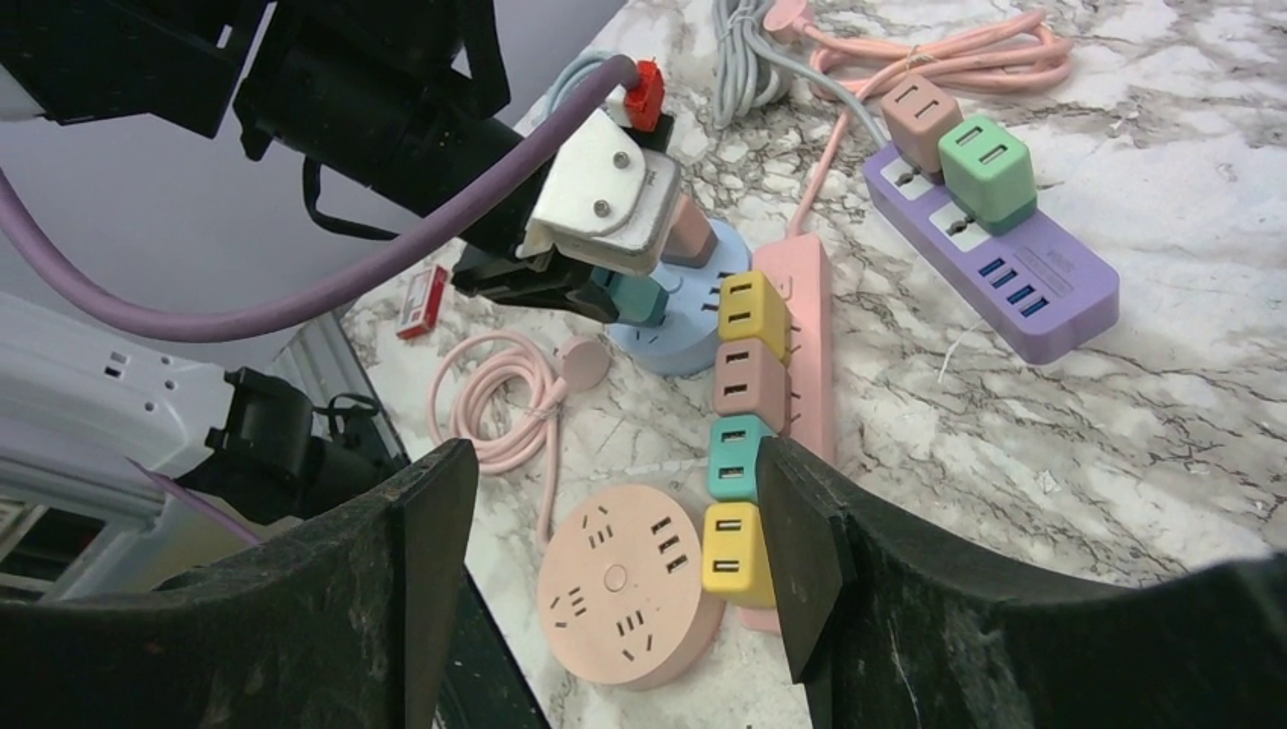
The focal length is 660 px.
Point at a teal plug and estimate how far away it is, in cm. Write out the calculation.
Position in the image: (739, 432)
Edges: (734, 500), (744, 415)
Apparent size = sqrt((744 - 734)**2 + (500 - 415)**2) = 86 px
True size ~ 4.0 cm
Distance = focal length * true size / apparent size = 660 * 4.0 / 86 = 30.7 cm
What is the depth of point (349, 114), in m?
0.25
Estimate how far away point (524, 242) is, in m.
0.28
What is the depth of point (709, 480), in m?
0.31
